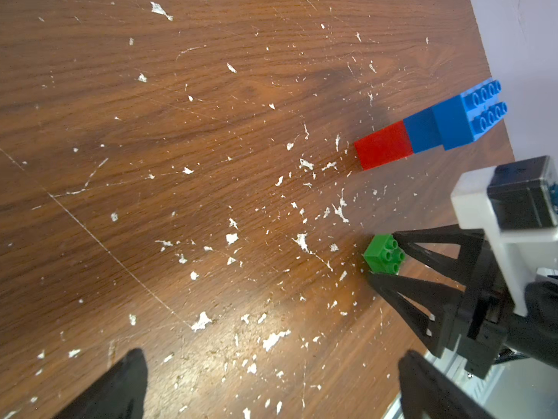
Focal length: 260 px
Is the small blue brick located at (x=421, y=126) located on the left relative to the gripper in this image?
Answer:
no
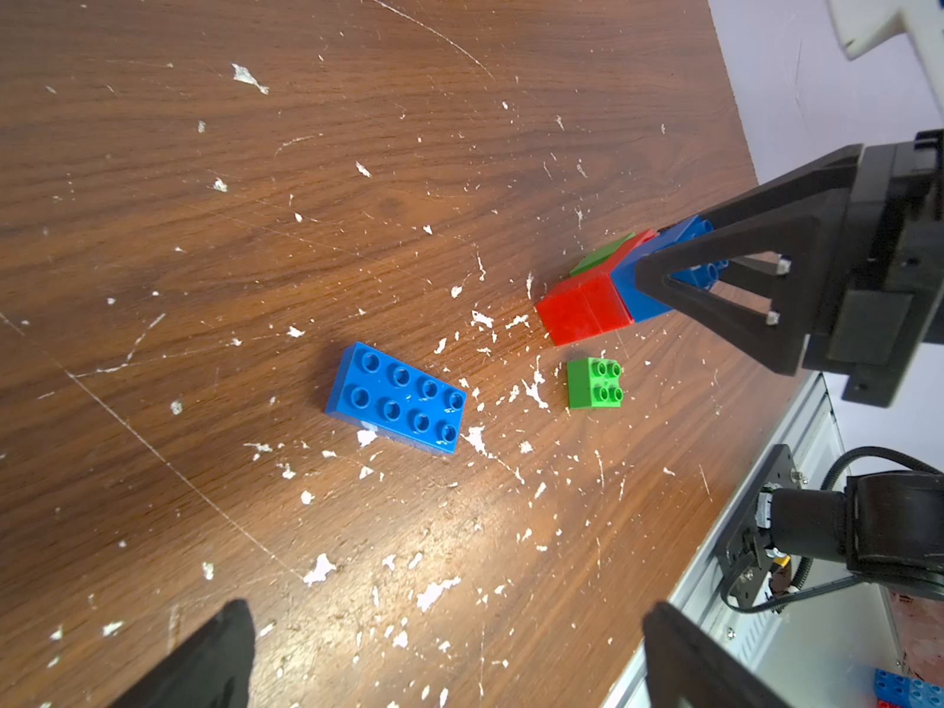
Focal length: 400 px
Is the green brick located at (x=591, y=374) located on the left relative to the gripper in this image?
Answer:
no
